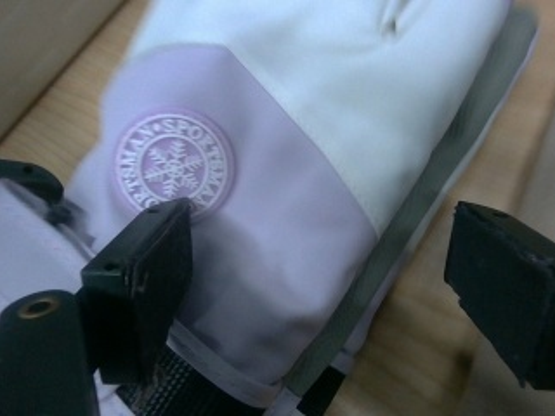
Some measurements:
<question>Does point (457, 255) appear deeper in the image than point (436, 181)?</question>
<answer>nope</answer>
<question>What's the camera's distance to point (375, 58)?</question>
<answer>0.114 m</answer>
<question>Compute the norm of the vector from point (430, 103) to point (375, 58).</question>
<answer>0.022 m</answer>
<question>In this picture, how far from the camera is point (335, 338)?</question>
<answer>0.127 m</answer>
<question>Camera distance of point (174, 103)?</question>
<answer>0.111 m</answer>
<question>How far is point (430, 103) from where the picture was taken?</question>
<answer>0.113 m</answer>
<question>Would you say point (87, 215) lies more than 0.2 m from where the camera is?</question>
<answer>nope</answer>
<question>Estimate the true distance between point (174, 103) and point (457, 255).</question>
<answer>0.088 m</answer>
